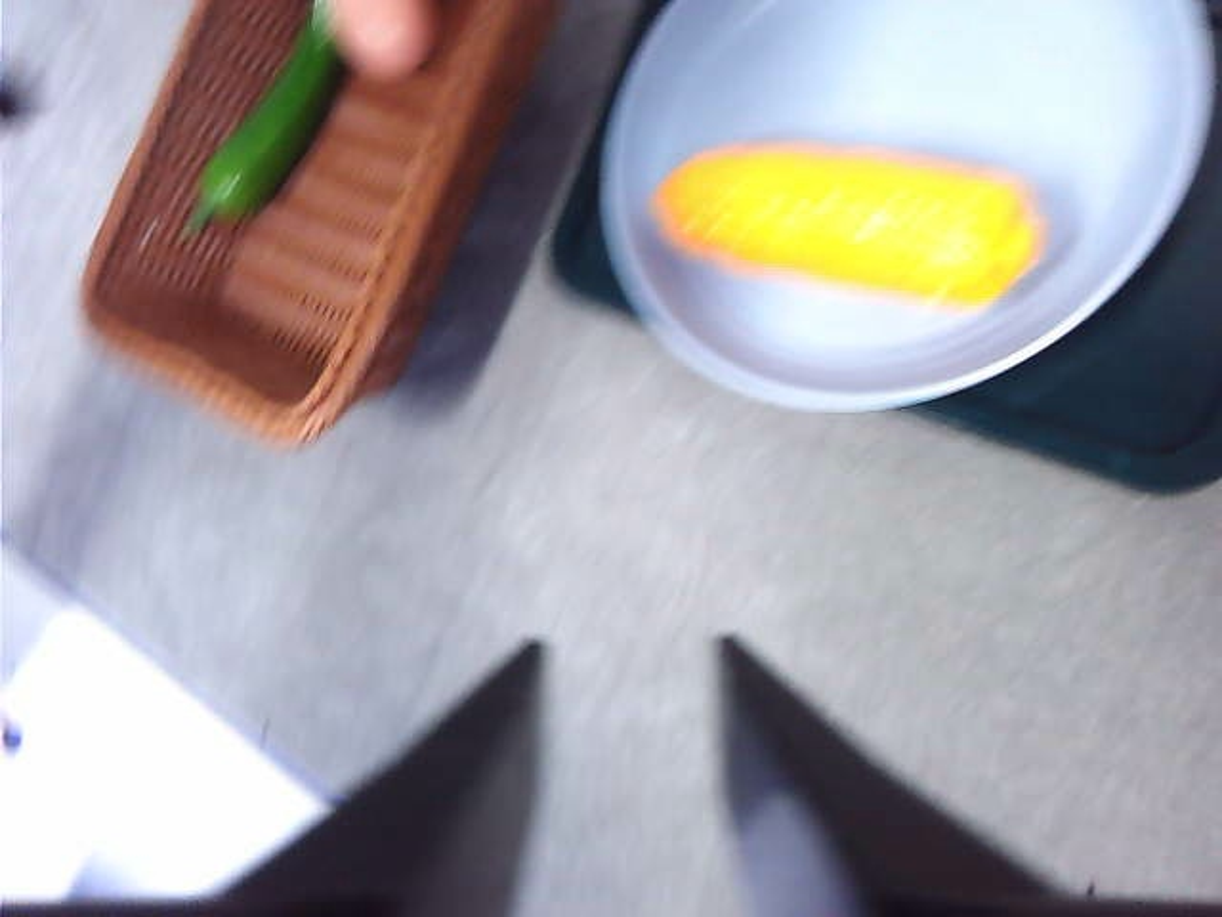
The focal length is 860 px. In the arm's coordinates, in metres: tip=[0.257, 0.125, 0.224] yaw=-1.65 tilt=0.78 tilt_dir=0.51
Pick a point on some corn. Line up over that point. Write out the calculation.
Corn: pixel (948, 234)
Going straight down, the gripper lands at: (904, 676)
Offset right in the image ≈ 0.032 m
Offset up in the image ≈ 0.130 m
Image right, in the arm's axes = (cos(yaw), sin(yaw)) = (cos(-1.65), sin(-1.65)) = (-0.079, -0.997)
Image up, in the arm's axes = (-sin(yaw), cos(yaw)) = (0.997, -0.079)
Move = offset right × image right + offset up × image up = 0.032 × (-0.079, -0.997) + 0.130 × (0.997, -0.079) = (0.127, -0.042) m
Target = tip + move = (0.257, 0.125) + (0.127, -0.042) = (0.384, 0.083) m
Distance to move = √(0.127² + (-0.042)²) = 0.134 m
Lined up already (within 0.02 m)? 0.134 ≥ 0.02, so no
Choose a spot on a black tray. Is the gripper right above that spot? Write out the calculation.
Black tray: pixel (1121, 400)
Going straight down, the gripper lands at: (904, 676)
Offset right in the image ≈ 0.073 m
Offset up in the image ≈ 0.086 m
Image right, in the arm's axes = (cos(yaw), sin(yaw)) = (cos(-1.65), sin(-1.65)) = (-0.079, -0.997)
Image up, in the arm's axes = (-sin(yaw), cos(yaw)) = (0.997, -0.079)
Move = offset right × image right + offset up × image up = 0.073 × (-0.079, -0.997) + 0.086 × (0.997, -0.079) = (0.080, -0.080) m
Target = tip + move = (0.257, 0.125) + (0.080, -0.080) = (0.337, 0.045) m
Distance to move = √(0.080² + (-0.080)²) = 0.113 m
Lined up (within 0.02 m)? 0.113 ≥ 0.02, so no
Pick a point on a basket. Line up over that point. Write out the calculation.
Basket: pixel (287, 314)
Going straight down, the gripper lands at: (904, 676)
Offset right in the image ≈ -0.287 m
Offset up in the image ≈ 0.176 m
Image right, in the arm's axes = (cos(yaw), sin(yaw)) = (cos(-1.65), sin(-1.65)) = (-0.079, -0.997)
Image up, in the arm's axes = (-sin(yaw), cos(yaw)) = (0.997, -0.079)
Move = offset right × image right + offset up × image up = -0.287 × (-0.079, -0.997) + 0.176 × (0.997, -0.079) = (0.198, 0.272) m
Target = tip + move = (0.257, 0.125) + (0.198, 0.272) = (0.455, 0.397) m
Distance to move = √(0.198² + 0.272²) = 0.336 m
Lined up already (within 0.02 m)? 0.336 ≥ 0.02, so no
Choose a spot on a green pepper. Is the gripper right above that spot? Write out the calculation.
Green pepper: pixel (249, 170)
Going straight down, the gripper lands at: (904, 676)
Offset right in the image ≈ -0.287 m
Offset up in the image ≈ 0.240 m
Image right, in the arm's axes = (cos(yaw), sin(yaw)) = (cos(-1.65), sin(-1.65)) = (-0.079, -0.997)
Image up, in the arm's axes = (-sin(yaw), cos(yaw)) = (0.997, -0.079)
Move = offset right × image right + offset up × image up = -0.287 × (-0.079, -0.997) + 0.240 × (0.997, -0.079) = (0.262, 0.267) m
Target = tip + move = (0.257, 0.125) + (0.262, 0.267) = (0.519, 0.392) m
Distance to move = √(0.262² + 0.267²) = 0.374 m
Lined up (within 0.02 m)? 0.374 ≥ 0.02, so no
